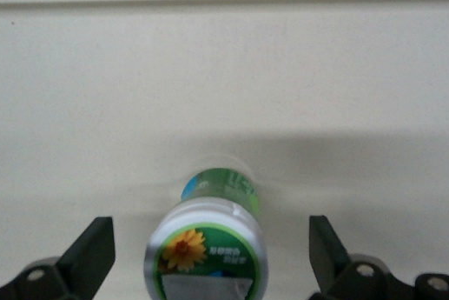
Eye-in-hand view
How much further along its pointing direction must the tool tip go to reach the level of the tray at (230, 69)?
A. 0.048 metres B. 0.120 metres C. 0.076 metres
C

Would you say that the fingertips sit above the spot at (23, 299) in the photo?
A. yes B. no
A

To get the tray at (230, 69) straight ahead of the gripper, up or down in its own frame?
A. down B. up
B

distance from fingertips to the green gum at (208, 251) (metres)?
0.016 metres

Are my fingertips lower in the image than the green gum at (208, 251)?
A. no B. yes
A

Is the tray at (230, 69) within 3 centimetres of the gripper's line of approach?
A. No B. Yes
A

